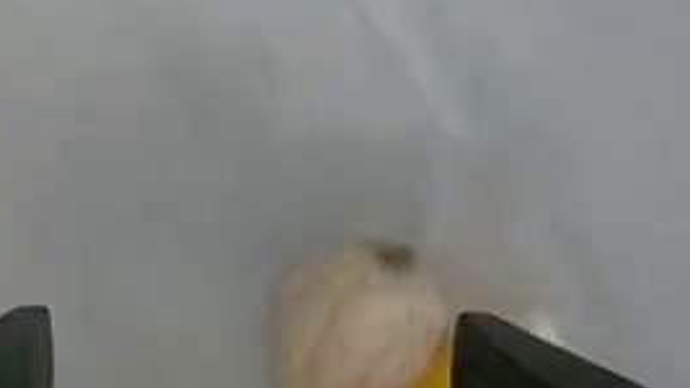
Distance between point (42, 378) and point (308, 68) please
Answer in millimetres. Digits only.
129
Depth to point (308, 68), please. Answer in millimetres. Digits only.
208
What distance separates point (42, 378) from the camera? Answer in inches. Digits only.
3.7
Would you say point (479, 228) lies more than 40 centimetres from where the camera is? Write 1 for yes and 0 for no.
0
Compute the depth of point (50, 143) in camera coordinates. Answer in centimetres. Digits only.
20.2
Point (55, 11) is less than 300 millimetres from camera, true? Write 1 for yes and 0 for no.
1
